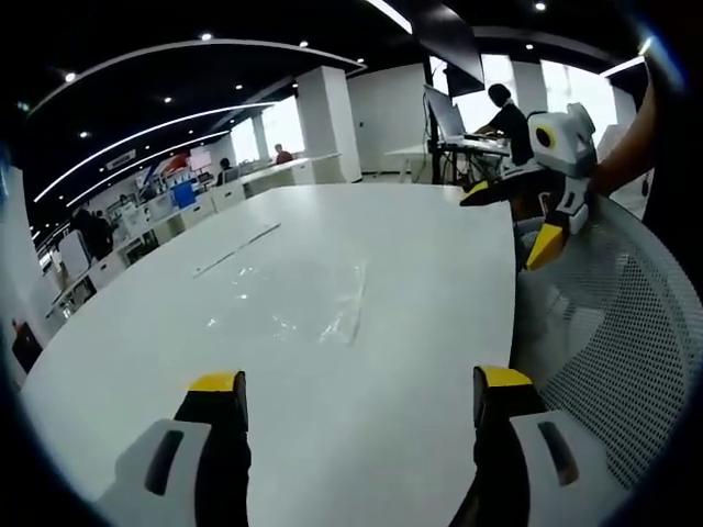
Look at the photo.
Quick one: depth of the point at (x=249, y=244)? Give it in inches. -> 21.7in, roughly.
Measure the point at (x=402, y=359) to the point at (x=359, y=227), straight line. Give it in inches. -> Around 13.9in, point to point.
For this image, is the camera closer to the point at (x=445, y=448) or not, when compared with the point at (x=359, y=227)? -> yes
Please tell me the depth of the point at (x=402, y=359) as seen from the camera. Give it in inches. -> About 8.5in from the camera.
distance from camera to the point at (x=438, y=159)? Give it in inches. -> Its depth is about 34.8in.
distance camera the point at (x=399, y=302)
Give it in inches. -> Somewhere near 11.5in.
